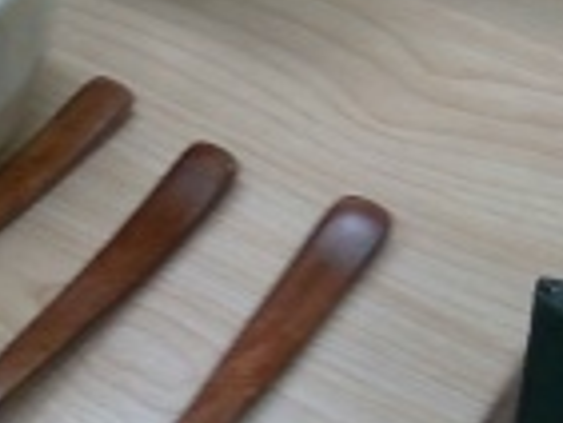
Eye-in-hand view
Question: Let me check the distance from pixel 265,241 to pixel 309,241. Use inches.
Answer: 0.5 inches

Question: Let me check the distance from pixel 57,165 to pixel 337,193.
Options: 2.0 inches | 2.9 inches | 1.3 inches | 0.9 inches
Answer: 2.9 inches

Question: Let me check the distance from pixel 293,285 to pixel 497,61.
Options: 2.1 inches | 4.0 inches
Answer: 4.0 inches

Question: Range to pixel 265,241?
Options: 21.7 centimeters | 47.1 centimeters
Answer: 21.7 centimeters

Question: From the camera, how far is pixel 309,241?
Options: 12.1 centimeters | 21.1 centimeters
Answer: 21.1 centimeters

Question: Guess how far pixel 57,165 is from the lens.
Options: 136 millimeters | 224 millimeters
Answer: 224 millimeters

